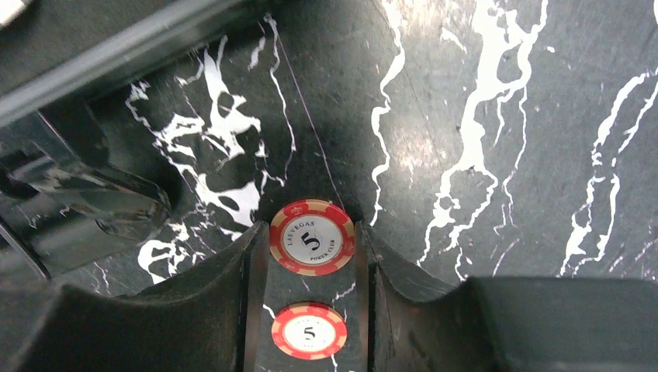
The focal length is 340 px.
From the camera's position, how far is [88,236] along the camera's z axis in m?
0.13

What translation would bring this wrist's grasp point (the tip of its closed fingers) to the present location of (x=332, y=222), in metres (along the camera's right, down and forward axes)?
(0.009, -0.003, -0.002)

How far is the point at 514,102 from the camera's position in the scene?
0.416 ft

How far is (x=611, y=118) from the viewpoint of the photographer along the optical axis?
129mm

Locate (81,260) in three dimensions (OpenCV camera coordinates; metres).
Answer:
(-0.103, 0.030, 0.139)

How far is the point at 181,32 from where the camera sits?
0.07 m

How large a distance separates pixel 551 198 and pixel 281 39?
0.424 ft

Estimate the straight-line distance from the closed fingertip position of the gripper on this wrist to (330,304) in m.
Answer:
0.05

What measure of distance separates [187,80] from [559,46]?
0.14 m

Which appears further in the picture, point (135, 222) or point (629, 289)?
point (135, 222)

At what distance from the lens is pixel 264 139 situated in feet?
0.44

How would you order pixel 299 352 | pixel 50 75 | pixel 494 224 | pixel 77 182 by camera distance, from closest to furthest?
pixel 50 75, pixel 77 182, pixel 494 224, pixel 299 352

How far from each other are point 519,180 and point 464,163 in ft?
0.09

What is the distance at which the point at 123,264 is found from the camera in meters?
0.16

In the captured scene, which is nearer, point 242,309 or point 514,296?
point 514,296

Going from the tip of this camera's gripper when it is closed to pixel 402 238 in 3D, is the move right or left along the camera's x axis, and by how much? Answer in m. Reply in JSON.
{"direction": "right", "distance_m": 0.041}

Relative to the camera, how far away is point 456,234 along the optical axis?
15.3 cm

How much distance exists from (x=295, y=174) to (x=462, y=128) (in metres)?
0.07

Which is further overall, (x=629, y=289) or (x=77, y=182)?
(x=77, y=182)

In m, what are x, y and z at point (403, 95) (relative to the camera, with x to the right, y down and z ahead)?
(0.028, -0.035, 0.126)

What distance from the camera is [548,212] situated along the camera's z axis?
0.15 meters

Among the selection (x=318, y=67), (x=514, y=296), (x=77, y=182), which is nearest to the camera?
(x=514, y=296)

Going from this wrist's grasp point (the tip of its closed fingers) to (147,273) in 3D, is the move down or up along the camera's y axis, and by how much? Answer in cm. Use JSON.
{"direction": "down", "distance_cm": 2.4}

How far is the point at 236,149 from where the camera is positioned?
13.6 centimetres

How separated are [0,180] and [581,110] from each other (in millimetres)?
193

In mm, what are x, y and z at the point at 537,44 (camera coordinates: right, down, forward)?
(74, -51, 118)

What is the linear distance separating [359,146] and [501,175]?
2.40 inches
